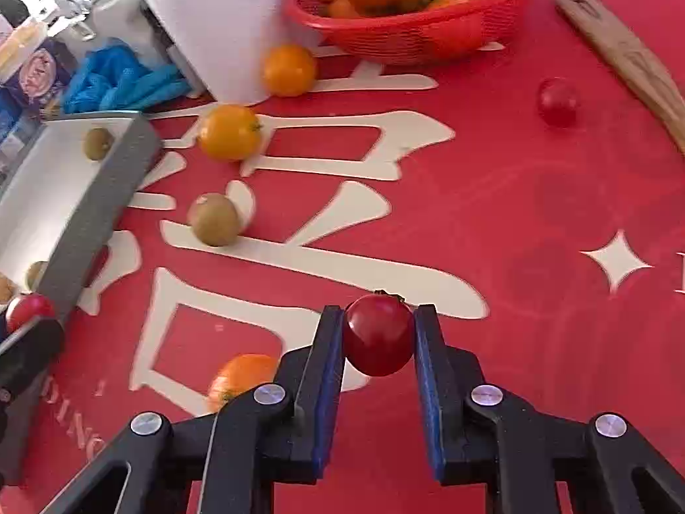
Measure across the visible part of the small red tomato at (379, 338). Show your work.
True size ~ 2.4 cm
Opposite edges: (379, 292), (379, 376)
Size in pixels = 376 - 292 = 84 px
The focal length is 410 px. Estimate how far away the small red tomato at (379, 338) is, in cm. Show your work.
Distance from the camera = focal length * true size / size in pixels = 410 * 2.4 / 84 = 11.7 cm
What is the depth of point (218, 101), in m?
0.27
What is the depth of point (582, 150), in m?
0.17
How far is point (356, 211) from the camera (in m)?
0.18
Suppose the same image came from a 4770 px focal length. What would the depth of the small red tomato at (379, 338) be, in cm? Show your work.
Distance from the camera = focal length * true size / size in pixels = 4770 * 2.4 / 84 = 136.3 cm
